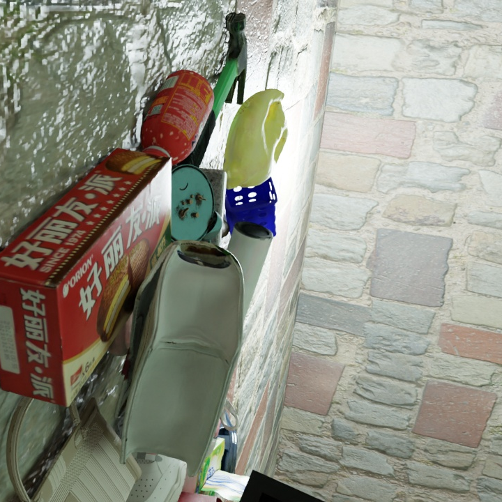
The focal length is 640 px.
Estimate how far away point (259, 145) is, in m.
0.929
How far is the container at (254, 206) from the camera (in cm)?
107.9
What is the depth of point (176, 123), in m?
0.649
